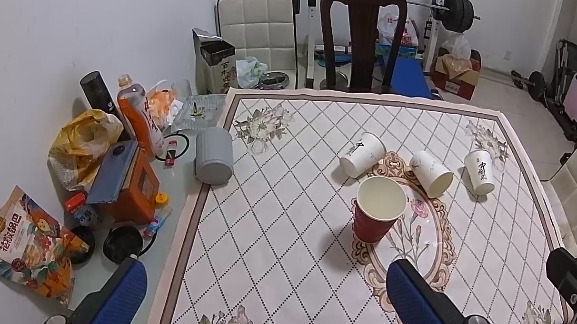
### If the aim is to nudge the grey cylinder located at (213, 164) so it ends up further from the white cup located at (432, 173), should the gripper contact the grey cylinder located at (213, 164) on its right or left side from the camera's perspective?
Right.

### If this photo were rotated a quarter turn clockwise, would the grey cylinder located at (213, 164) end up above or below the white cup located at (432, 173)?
Above.

